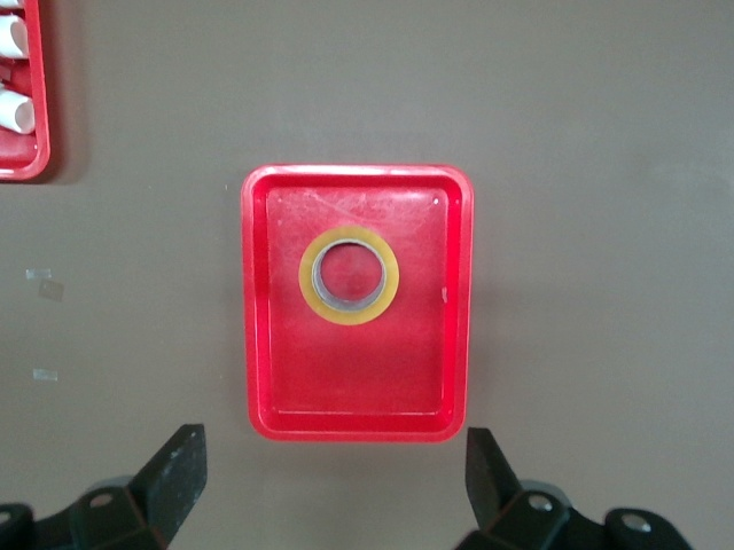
Can you tell if the spot at pixel [118, 155] is more than 10 in away from the camera? Return a boolean. -> true
Can you tell if the tray at pixel [453, 311] is more than 40 in away from the camera? Return a boolean. -> false
Can you tell if the spot at pixel [537, 149] is more than 9 in away from the camera? Return a boolean. -> true
Can you tell if the tape at pixel [348, 275] is more than 13 in away from the camera? Return a boolean. -> true
Can you tell if the spot at pixel [541, 107] is more than 30 in away from the camera? Return a boolean. -> false
